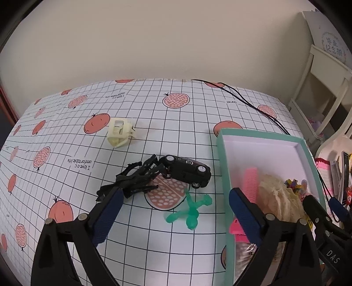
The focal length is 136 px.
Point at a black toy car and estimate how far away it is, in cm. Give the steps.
Position in the image: (187, 170)
Endpoints: (158, 161), (209, 180)
Span in the image = √((209 - 158)² + (180 - 161)²) = 54 px
Actual span ≈ 7.1 cm
Distance from the camera = focal length · actual span / span in the image = 136 · 7.1 / 54 = 17.9 cm
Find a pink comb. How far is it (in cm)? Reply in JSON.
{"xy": [251, 182], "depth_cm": 15.6}
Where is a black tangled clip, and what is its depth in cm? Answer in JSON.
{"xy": [131, 180], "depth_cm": 16.0}
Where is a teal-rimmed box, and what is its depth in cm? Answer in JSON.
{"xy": [222, 158], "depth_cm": 19.2}
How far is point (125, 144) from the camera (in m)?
0.23
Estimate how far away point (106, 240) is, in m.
0.14
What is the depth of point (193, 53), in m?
0.33
